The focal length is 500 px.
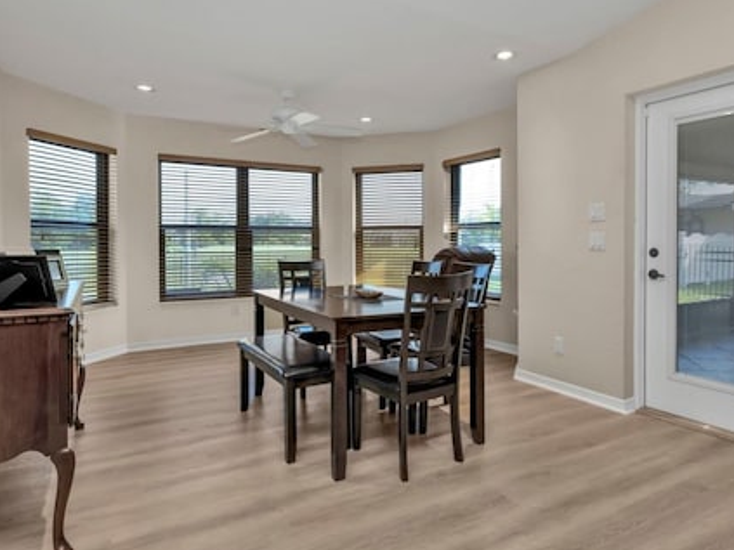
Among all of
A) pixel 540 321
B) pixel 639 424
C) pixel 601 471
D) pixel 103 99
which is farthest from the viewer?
pixel 103 99

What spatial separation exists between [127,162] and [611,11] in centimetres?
481

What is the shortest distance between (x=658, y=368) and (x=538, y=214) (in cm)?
147

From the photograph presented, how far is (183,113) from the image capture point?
5386 millimetres

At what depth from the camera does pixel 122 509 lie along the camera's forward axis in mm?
2347

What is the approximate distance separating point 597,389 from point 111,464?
319 cm

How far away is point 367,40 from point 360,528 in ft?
9.99

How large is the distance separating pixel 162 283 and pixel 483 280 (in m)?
3.88

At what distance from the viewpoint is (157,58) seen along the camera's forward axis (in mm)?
3785

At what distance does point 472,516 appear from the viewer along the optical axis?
2207 mm

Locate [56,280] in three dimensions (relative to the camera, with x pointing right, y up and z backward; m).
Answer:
(-1.94, -0.02, -3.20)

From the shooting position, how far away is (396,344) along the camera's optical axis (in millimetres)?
3440

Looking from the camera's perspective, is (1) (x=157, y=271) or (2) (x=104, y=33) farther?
(1) (x=157, y=271)

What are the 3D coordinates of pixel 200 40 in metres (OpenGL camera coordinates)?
(-1.17, 1.65, -3.47)

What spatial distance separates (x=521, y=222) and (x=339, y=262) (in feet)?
9.61

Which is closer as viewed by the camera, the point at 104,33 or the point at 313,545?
the point at 313,545

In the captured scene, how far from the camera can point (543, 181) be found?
4.05 m

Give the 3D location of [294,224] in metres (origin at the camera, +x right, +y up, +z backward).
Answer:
(-0.94, 0.67, -6.50)

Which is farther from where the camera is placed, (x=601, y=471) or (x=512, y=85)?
(x=512, y=85)

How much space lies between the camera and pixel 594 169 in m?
3.59

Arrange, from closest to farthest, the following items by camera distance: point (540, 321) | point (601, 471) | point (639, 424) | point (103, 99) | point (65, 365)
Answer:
point (65, 365) → point (601, 471) → point (639, 424) → point (540, 321) → point (103, 99)

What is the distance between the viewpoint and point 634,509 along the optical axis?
223 centimetres

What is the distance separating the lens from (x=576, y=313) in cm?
380
